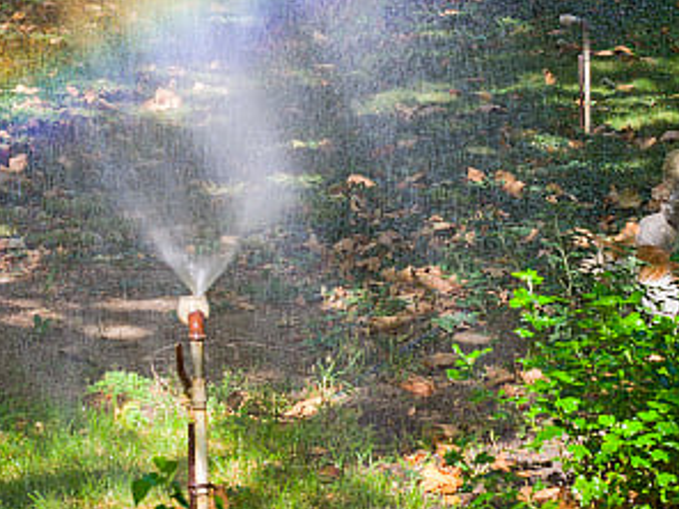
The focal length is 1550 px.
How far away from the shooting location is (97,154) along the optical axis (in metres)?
11.2

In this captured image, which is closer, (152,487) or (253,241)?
(152,487)

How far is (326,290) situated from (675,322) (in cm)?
310

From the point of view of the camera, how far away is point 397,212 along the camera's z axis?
9.99 m

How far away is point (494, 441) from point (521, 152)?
197 inches

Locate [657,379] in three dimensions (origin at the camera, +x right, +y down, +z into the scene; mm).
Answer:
(1084, 427, 5408)

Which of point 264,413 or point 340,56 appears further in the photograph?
point 340,56

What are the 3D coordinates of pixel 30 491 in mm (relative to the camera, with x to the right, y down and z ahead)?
(-1206, 928, 6001)

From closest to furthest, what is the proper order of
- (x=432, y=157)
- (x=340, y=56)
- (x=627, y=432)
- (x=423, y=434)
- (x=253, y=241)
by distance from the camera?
(x=627, y=432), (x=423, y=434), (x=253, y=241), (x=432, y=157), (x=340, y=56)

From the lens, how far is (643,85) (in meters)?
13.2

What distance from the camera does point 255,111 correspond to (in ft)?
41.0

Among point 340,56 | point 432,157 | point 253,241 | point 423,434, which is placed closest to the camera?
point 423,434

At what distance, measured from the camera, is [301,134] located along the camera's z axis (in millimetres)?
11962

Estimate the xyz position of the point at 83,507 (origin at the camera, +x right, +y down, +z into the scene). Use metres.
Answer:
(-0.98, 0.97, 5.89)

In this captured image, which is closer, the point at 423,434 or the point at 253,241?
the point at 423,434

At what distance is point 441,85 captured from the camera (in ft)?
43.8

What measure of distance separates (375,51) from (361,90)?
1.37 meters

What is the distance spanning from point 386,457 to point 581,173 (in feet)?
15.3

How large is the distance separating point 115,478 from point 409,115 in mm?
6731

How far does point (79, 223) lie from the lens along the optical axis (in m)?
9.77

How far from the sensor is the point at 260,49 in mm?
14430

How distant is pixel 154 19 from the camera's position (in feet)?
50.4

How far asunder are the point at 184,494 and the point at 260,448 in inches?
33.2
